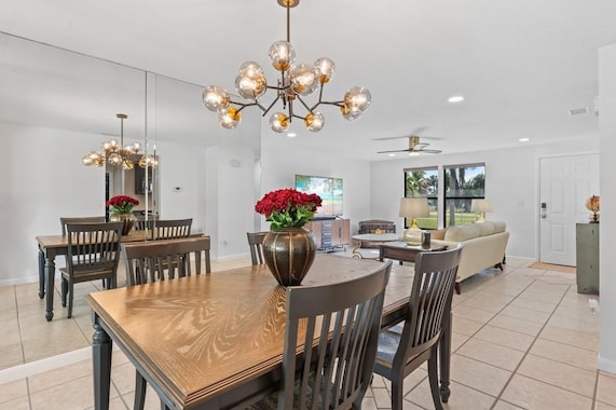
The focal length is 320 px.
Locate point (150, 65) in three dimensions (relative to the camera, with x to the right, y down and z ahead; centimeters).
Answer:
(-129, -114, 256)

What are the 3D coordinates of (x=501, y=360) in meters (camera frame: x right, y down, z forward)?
(1.42, 1.14, 2.38)

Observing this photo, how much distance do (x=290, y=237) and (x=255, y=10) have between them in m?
1.33

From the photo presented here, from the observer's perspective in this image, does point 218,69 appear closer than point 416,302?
No

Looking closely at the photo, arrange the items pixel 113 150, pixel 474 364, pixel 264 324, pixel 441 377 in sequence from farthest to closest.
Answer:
pixel 113 150
pixel 474 364
pixel 441 377
pixel 264 324

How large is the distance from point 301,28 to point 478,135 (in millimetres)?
4331

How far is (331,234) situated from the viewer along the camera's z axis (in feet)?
24.3

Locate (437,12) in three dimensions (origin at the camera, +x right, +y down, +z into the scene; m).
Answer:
(0.75, -1.11, 1.84)

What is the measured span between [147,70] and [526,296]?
15.9ft

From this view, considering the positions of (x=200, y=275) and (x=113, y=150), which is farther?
(x=113, y=150)

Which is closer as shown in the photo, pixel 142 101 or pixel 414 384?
pixel 414 384

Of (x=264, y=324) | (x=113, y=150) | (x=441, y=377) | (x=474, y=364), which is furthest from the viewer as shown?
(x=113, y=150)

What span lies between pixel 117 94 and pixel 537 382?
3857mm

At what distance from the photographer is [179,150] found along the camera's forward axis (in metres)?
3.17

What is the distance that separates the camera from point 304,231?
157 cm

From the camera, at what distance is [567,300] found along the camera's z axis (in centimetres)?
381

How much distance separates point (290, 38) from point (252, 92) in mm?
732

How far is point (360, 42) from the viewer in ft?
7.19

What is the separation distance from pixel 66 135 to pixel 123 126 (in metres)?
0.44

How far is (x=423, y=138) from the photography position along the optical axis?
5599 millimetres

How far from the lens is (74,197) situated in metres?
2.56

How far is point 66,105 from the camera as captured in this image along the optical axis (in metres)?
2.58

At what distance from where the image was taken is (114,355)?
2380mm
